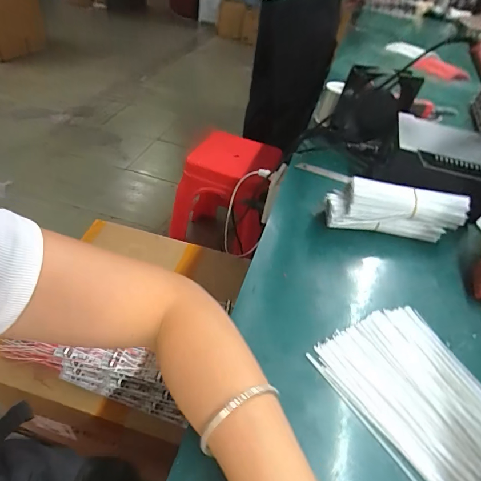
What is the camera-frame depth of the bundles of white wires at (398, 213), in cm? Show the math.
Edges: (325, 200), (466, 220)
True size parallel to the image plane ≈ 18.5 cm
Size in the image = √((466 − 325)² + (220 − 200)²) = 142 px
Focal length ≈ 340 px
Depth = focal length × true size ÷ size in the image = 340 × 18.5 ÷ 142 = 44.3 cm
